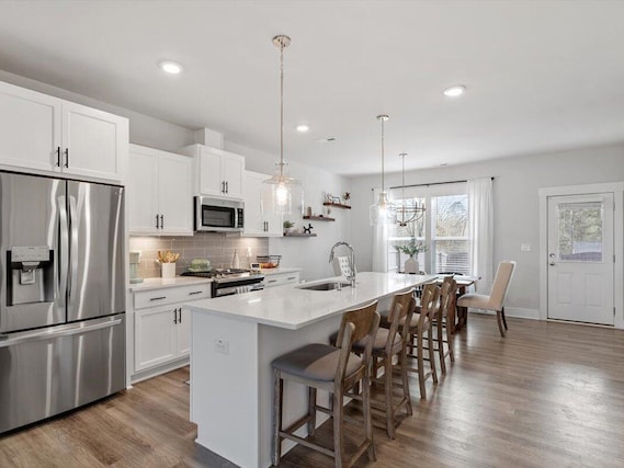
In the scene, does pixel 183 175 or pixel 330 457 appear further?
pixel 183 175

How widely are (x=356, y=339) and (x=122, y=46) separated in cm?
255

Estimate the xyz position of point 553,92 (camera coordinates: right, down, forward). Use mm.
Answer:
(2267, -1333, 3528)

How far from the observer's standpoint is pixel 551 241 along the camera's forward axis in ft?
19.8

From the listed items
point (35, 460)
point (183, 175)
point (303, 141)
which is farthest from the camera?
point (303, 141)

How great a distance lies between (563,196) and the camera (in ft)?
19.6

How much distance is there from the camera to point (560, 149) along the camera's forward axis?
5793 mm

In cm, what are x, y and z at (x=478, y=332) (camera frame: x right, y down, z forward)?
(233, 139, 522)

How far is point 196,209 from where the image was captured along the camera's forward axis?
4151mm

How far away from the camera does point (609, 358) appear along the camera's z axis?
4130mm

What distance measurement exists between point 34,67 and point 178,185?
62.0 inches

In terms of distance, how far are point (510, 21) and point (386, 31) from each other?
766 mm

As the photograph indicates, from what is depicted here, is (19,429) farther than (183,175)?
No

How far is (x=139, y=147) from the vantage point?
11.8 ft

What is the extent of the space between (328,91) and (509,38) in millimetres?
1482

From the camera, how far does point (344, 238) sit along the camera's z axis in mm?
7975

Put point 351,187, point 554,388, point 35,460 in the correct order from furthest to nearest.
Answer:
point 351,187 > point 554,388 > point 35,460

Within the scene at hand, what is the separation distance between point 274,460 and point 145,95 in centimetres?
327

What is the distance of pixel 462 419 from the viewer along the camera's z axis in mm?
2713

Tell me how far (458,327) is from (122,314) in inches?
175

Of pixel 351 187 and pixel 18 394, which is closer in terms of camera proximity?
pixel 18 394

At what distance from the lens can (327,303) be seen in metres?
2.46

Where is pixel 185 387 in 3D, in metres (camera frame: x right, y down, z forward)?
(-1.14, 1.38, 3.25)
